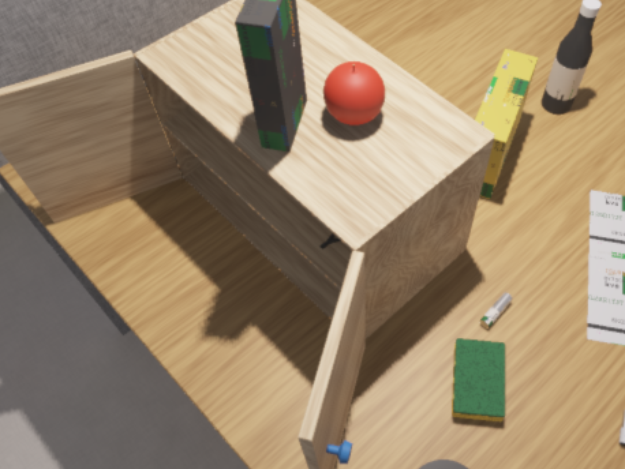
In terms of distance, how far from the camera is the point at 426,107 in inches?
33.21

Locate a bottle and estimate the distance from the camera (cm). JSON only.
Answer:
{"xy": [571, 62], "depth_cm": 108.4}

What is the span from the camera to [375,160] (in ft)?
2.62

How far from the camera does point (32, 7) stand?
41.68 inches

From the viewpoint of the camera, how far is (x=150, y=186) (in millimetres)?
1145

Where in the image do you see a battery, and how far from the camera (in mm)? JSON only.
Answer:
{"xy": [496, 310], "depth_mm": 953}

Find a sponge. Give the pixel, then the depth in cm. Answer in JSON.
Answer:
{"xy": [479, 379], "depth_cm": 88.6}

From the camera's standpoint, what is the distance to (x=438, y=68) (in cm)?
127.9

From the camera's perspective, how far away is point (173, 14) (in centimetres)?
123.7

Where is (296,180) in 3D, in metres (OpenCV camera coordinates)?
(-0.018, -0.067, 0.789)

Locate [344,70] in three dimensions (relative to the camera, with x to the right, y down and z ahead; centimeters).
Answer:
(4.1, -20.3, 78.6)

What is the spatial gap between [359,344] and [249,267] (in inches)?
10.51

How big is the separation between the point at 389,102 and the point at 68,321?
4.313 ft

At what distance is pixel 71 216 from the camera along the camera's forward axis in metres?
1.13

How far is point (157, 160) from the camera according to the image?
1.10 metres
